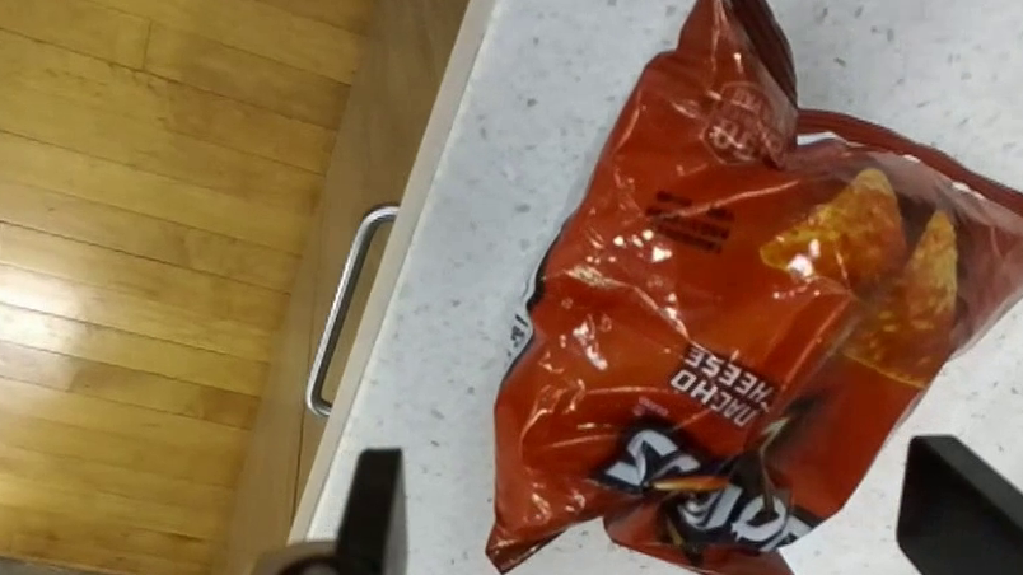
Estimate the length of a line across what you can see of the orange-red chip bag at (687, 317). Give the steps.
Actual size ≈ 8.2 cm
Endpoints: (564, 225), (873, 457)
Apparent size = √((873 − 564)² + (457 − 225)²) = 386 px
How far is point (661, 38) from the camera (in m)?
0.20
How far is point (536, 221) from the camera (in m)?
0.23
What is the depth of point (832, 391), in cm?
19.2
